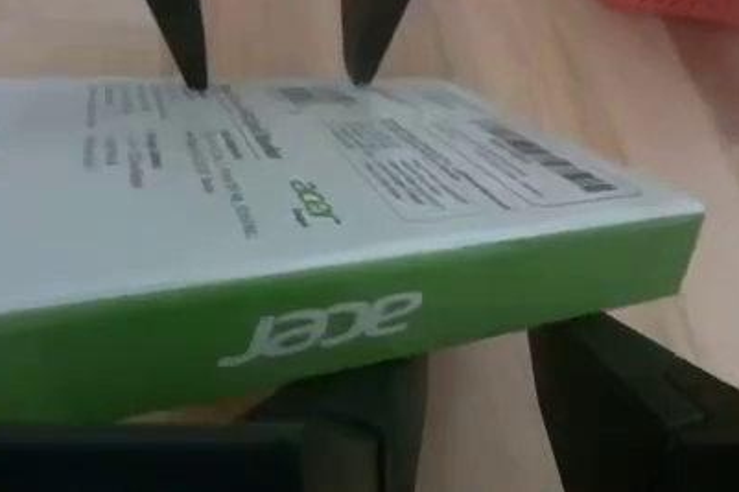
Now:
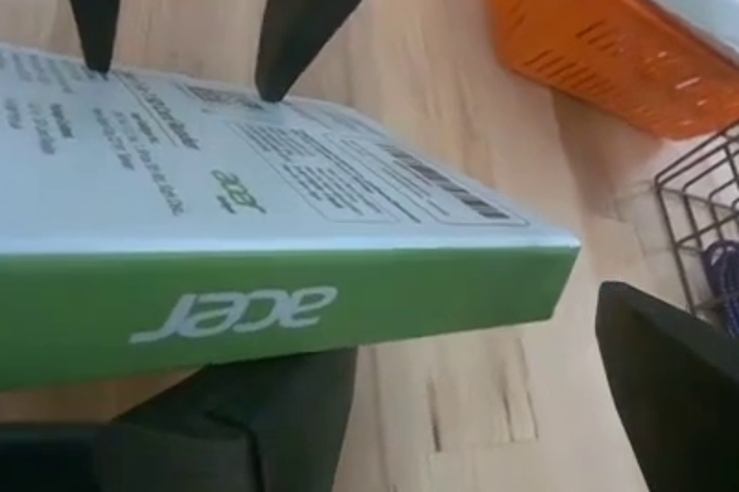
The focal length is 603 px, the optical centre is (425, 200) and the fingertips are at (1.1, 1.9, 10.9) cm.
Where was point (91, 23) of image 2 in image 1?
[180, 43]
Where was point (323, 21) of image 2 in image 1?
out of view
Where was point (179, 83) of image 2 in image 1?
[273, 88]
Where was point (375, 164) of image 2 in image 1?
[466, 147]
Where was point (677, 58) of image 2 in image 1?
out of view
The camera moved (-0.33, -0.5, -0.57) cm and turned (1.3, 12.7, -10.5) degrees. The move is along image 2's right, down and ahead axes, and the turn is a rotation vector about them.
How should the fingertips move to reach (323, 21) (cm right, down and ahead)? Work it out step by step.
Match in image 1: out of view, so can't triangulate
Depth ≈ 11.8 cm
Right of the camera = (x − centre x) × depth / focal length = (323 − 425) × 11.8 / 603 = -2.0 cm
Down from the camera = (y − centre y) × depth / focal length = (21 − 200) × 11.8 / 603 = -3.5 cm
From the fingertips = (right, down, depth) − fingertips = (-2.0, -3.5, 11.8) − (1.1, 1.9, 10.9) = (-3.1, -5.4, 0.9) cm
Would closing now pinch that exact spot? no
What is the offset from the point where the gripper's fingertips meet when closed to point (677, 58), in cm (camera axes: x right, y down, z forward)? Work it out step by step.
Match in image 1: out of view, so can't triangulate
Depth ≈ 22.0 cm
Right of the camera = (x − centre x) × depth / focal length = (677 − 425) × 22.0 / 603 = 9.2 cm
Down from the camera = (y − centre y) × depth / focal length = (58 − 200) × 22.0 / 603 = -5.2 cm
From the fingertips = (right, down, depth) − fingertips = (9.2, -5.2, 22.0) − (1.1, 1.9, 10.9) = (8.1, -7.1, 11.1) cm
Would closing now pinch that exact spot? no
